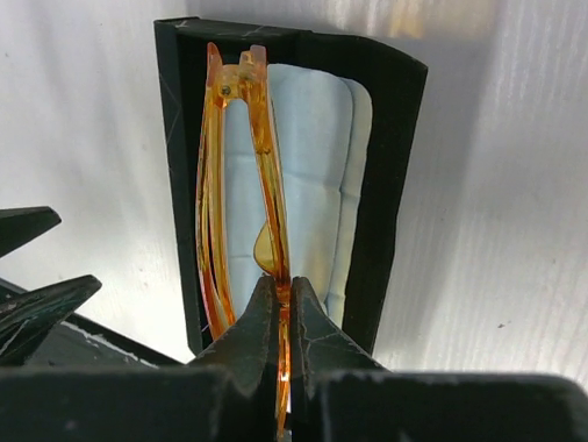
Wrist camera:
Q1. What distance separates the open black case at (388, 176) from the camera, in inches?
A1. 6.7 inches

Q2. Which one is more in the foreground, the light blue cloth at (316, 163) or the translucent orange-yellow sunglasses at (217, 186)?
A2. the translucent orange-yellow sunglasses

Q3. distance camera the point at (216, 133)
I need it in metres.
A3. 0.122 metres

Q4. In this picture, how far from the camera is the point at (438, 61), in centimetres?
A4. 14.5 centimetres

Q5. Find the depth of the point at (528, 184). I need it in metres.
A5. 0.147 metres

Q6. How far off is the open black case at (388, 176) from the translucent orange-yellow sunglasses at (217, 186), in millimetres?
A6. 70 millimetres

